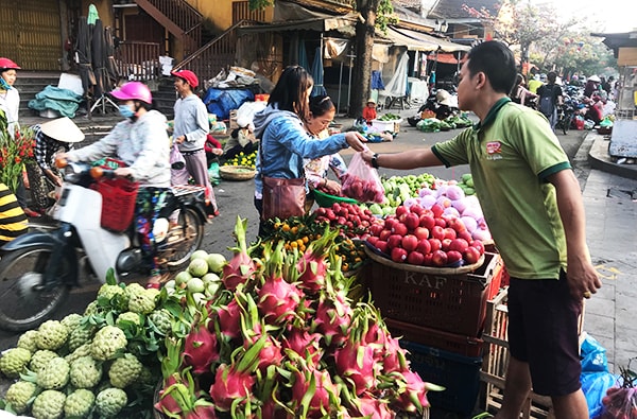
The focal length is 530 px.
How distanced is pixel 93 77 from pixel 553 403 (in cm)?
1358

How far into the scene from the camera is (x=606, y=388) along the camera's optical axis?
294cm

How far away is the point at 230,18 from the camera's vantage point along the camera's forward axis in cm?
1992

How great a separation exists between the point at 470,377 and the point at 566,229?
4.43 feet

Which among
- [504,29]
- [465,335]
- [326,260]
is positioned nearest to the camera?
[326,260]

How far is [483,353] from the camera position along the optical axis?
3.22 m

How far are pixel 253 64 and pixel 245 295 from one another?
17632mm

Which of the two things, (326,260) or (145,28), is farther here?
(145,28)

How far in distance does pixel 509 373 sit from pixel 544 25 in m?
42.9

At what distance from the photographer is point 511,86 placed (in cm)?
260

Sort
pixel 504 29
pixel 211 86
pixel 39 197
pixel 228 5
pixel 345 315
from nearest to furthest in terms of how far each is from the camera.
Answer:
1. pixel 345 315
2. pixel 39 197
3. pixel 211 86
4. pixel 228 5
5. pixel 504 29

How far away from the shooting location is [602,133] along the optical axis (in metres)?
17.6

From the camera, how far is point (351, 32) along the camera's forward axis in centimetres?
1794

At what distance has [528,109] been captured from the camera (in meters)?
2.49

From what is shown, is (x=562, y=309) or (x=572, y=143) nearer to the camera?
(x=562, y=309)

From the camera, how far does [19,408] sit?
256cm

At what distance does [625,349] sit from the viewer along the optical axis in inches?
164

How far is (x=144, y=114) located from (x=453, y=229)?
9.26 feet

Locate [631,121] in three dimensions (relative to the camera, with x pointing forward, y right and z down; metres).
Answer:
(12.22, 7.27, -2.05)

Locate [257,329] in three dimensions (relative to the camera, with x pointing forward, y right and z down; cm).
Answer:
(184, -21, 42)

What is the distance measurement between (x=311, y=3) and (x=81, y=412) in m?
19.8

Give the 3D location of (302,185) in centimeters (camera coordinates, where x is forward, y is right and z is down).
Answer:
(417, -13, -19)

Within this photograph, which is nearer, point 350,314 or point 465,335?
point 350,314
